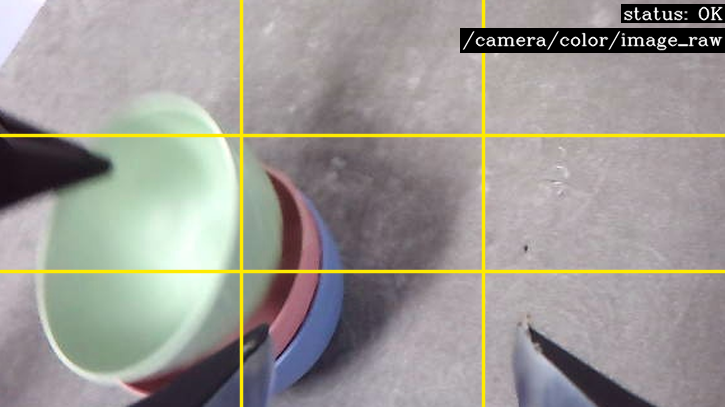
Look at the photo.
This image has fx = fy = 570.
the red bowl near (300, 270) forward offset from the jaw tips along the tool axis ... 5.8 in.
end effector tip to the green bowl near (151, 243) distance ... 9.2 in.
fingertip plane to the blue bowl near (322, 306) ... 6.5 in.
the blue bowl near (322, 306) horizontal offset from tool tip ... Left: 1.6 in.
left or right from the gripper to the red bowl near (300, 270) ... Left.
